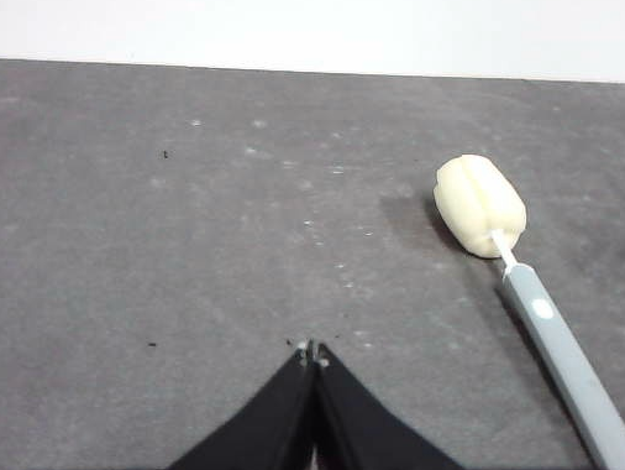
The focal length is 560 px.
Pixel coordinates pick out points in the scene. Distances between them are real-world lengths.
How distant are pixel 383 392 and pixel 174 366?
0.354 feet

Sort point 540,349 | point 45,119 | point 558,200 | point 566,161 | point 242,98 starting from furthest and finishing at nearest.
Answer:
point 242,98
point 566,161
point 45,119
point 558,200
point 540,349

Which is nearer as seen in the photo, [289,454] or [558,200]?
[289,454]

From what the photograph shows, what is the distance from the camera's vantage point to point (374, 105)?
0.668 meters

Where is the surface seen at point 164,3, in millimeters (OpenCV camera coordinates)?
(-176, -277, 682)

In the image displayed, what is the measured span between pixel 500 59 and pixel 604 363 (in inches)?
22.84

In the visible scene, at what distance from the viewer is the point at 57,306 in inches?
12.49

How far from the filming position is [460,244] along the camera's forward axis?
422mm

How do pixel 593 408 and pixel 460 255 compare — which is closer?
pixel 593 408

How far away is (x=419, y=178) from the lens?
0.513 m

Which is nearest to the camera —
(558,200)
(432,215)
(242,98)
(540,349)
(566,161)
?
(540,349)

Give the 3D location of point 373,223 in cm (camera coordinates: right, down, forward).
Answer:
(4.8, -0.9, 43.6)

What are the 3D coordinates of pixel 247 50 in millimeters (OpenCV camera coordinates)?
(-83, -237, 729)

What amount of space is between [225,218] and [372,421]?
0.338 metres

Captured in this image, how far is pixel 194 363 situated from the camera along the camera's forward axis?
0.291 metres

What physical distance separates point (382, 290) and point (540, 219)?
0.187 metres

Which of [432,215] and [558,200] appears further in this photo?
[558,200]

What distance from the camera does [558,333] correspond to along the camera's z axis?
0.311 metres

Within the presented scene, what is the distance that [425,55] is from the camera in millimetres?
775

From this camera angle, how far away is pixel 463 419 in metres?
0.275

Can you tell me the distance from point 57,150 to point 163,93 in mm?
180

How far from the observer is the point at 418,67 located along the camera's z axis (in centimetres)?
78.3

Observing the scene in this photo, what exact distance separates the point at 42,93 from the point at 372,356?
1.582 ft
